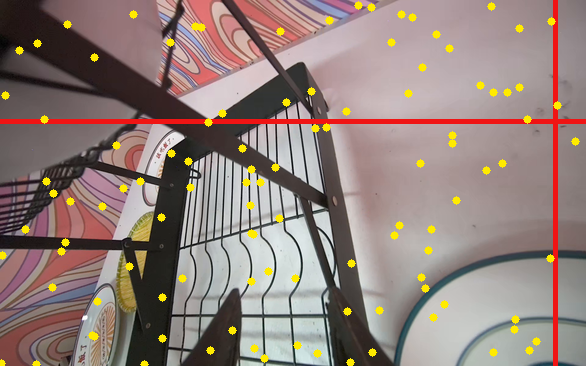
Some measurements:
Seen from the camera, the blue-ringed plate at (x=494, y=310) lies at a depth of 14.3 cm.
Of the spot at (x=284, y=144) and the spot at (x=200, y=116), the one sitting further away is the spot at (x=284, y=144).
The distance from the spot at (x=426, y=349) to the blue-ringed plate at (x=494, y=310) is 5.3 cm.
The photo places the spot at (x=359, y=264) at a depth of 20.0 cm.
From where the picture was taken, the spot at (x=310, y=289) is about 21.3 cm away.
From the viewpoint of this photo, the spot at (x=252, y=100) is 27.3 cm away.
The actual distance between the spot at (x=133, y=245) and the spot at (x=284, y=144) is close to 24.1 cm.
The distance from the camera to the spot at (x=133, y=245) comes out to 27.6 cm.
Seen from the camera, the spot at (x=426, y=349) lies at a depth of 15.5 cm.
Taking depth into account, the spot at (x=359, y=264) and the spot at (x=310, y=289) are 5.5 cm apart.
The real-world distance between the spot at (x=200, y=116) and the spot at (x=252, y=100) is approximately 21.3 cm.
